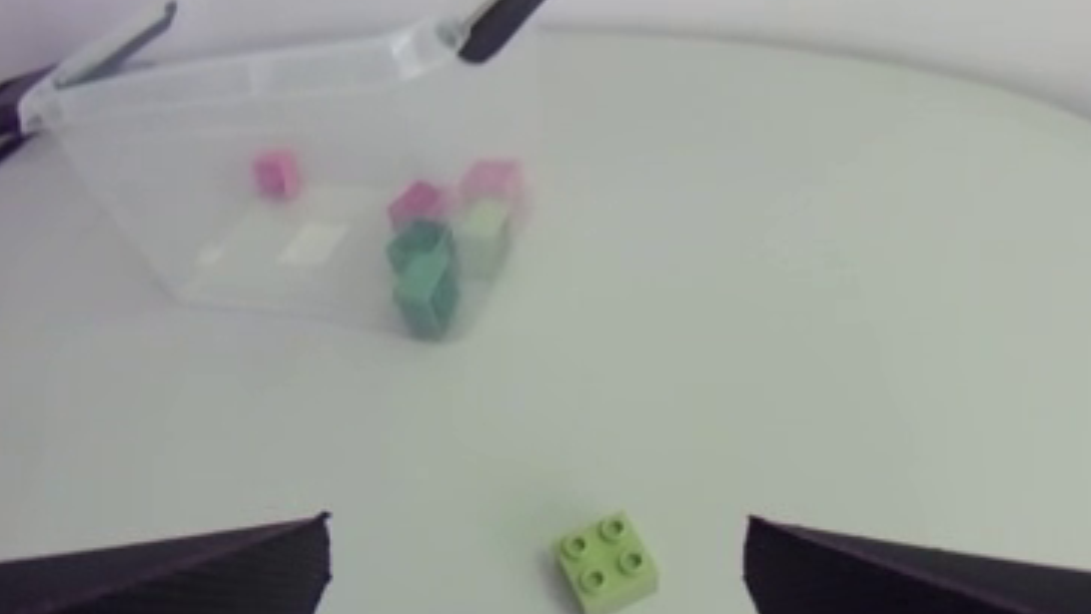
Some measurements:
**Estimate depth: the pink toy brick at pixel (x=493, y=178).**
35.3cm

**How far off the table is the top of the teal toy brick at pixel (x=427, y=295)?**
4.8cm

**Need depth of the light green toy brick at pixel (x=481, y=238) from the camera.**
34.6cm

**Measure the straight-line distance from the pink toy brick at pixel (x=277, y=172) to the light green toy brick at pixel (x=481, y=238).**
10.9cm

